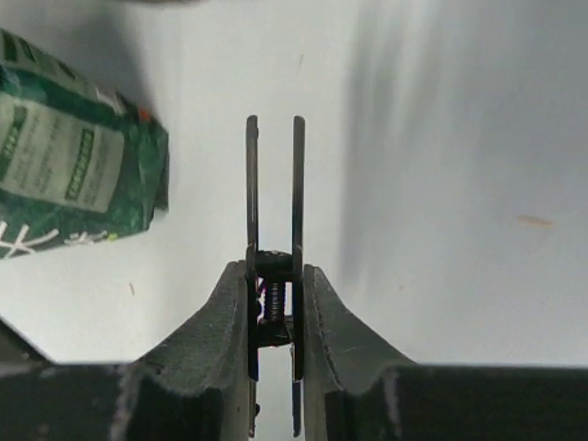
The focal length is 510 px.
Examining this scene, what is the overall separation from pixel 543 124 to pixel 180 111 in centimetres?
19.0

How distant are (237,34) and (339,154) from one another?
8.3cm

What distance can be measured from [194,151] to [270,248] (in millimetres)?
73

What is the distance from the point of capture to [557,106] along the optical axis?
0.183 metres

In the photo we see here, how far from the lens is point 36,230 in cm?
26.6

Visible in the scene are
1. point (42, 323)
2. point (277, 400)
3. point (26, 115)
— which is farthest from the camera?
point (42, 323)

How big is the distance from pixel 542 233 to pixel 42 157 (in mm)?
232

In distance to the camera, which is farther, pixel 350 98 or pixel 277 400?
pixel 277 400

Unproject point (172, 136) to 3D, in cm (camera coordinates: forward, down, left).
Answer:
(29.7, -5.0, 7.2)

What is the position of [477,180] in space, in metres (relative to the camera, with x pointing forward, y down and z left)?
(0.203, -0.016, -0.073)

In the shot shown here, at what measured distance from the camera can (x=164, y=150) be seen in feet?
0.979

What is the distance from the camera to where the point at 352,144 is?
9.12 inches

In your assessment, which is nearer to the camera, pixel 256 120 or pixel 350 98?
pixel 350 98

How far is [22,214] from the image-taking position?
25.7 centimetres

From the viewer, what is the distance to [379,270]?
0.777 ft

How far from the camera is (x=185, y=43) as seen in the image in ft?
0.909

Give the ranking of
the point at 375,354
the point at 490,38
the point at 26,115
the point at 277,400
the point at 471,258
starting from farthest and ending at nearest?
the point at 277,400 > the point at 26,115 > the point at 471,258 > the point at 490,38 > the point at 375,354

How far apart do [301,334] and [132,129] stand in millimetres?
200

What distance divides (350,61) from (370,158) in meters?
0.044

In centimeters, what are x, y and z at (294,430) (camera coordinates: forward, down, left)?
(28.5, 11.8, 0.0)

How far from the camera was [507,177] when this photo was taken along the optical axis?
0.646 feet

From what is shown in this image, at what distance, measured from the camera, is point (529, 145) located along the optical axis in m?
0.190

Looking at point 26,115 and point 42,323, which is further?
point 42,323
